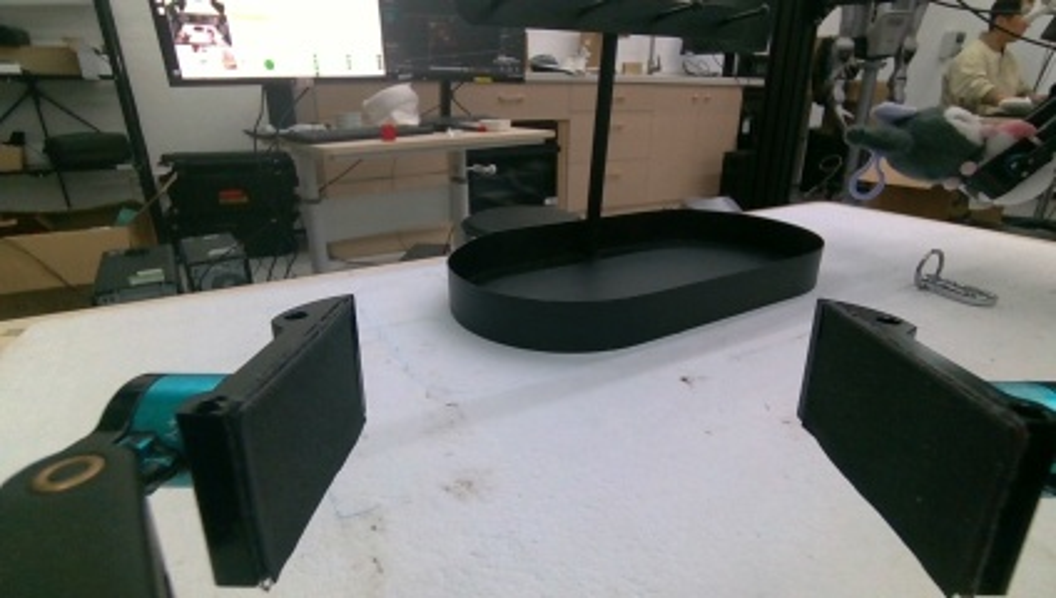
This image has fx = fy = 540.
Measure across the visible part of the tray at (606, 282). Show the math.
Physical size ≈ 26.1 cm
Edges: (452, 303), (820, 255)
Size in pixels = √((820 − 452)² + (303 − 255)²) = 371 px
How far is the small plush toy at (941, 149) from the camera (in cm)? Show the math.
Physical size ≈ 5.9 cm
Edges: (940, 108), (943, 185)
Size in pixels = √((943 − 940)² + (185 − 108)²) = 77 px
Depth = focal length × physical size ÷ size in pixels = 540 × 5.9 ÷ 77 = 41.4 cm
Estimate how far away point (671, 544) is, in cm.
17.6
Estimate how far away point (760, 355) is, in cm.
31.3
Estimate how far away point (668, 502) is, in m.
0.195
